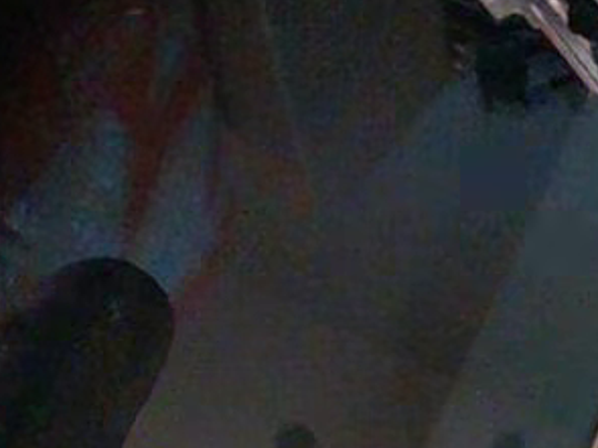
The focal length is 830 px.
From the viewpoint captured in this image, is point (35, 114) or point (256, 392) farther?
point (35, 114)

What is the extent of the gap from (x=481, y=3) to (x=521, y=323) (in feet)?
0.314

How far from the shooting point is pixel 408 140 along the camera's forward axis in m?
0.233

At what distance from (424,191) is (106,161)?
0.092m

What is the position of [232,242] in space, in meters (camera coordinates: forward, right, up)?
(0.231, -0.019, -0.005)

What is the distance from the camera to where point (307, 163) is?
235 mm

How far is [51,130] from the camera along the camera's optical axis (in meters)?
0.245

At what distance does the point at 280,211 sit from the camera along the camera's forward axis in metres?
0.232

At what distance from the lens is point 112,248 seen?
234mm

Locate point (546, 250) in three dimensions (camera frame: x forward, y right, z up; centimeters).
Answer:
(22.2, 6.8, -0.7)

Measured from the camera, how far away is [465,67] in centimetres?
23.7

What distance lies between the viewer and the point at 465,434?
212mm

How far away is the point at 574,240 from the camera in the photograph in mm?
222

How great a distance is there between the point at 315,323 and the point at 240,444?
0.038 metres

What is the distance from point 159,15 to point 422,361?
0.427ft

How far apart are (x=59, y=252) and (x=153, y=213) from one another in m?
0.028

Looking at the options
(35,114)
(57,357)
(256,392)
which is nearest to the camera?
(57,357)

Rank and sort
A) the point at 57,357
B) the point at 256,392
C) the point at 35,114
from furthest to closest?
the point at 35,114 > the point at 256,392 > the point at 57,357

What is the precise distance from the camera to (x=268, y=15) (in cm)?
24.8

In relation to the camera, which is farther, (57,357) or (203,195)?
(203,195)

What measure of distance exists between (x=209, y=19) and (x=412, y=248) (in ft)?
0.305

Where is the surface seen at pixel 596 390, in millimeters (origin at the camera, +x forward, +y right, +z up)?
(211, 79, -44)
